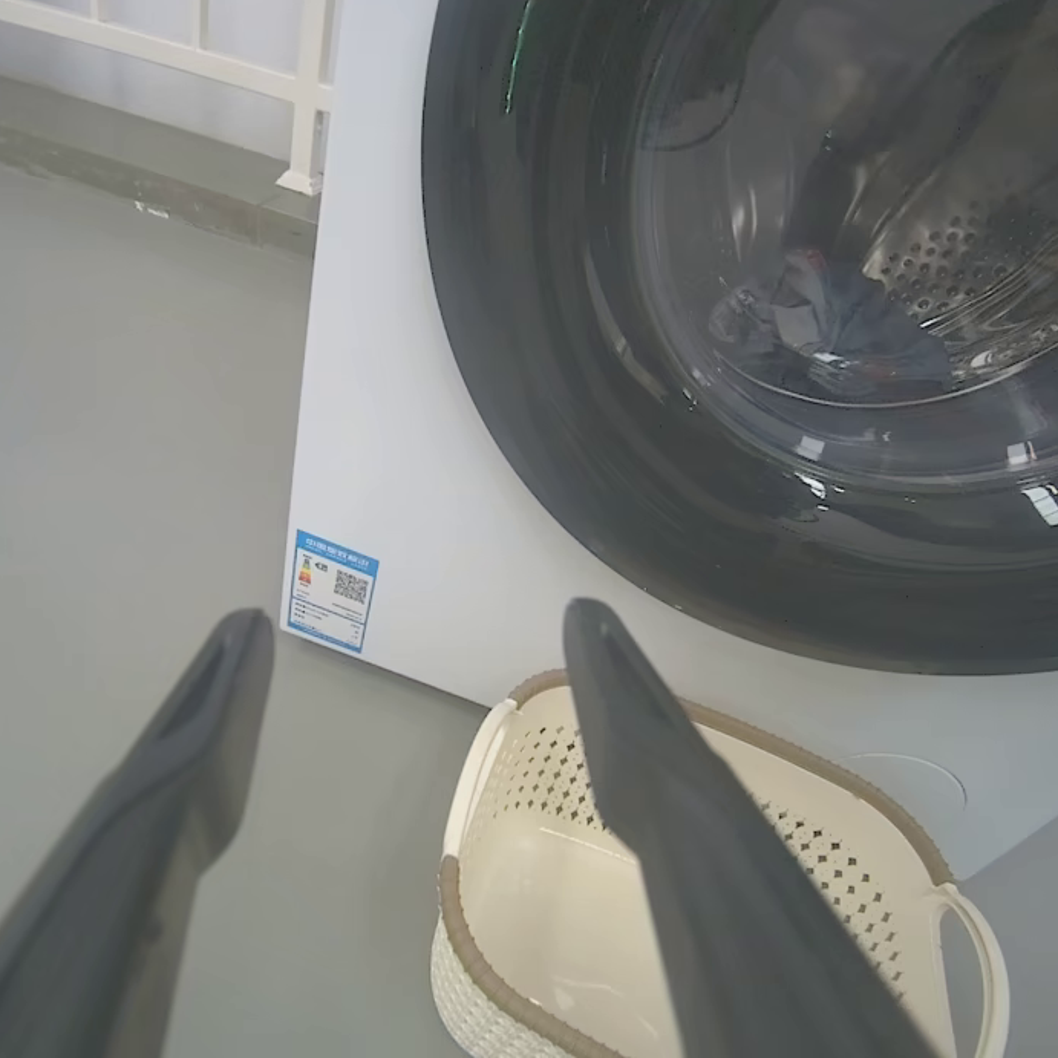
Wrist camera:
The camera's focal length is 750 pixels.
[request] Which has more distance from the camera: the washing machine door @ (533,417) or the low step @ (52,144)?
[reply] the low step
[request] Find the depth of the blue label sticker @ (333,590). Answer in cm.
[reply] 57.9 centimetres
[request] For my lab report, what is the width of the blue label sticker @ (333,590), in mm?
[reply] 66 millimetres
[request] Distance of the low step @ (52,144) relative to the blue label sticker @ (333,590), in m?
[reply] 1.102 metres
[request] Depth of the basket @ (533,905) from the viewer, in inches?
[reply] 20.7 inches
